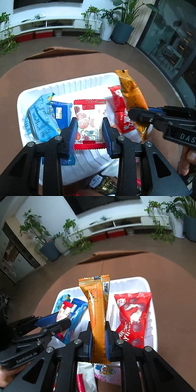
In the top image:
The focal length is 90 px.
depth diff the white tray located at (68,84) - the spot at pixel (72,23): -99cm.
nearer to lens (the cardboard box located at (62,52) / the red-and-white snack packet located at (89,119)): The red-and-white snack packet.
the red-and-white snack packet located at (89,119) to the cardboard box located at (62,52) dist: 29cm.
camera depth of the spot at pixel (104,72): 31cm.
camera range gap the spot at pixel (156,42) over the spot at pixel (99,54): 140cm.
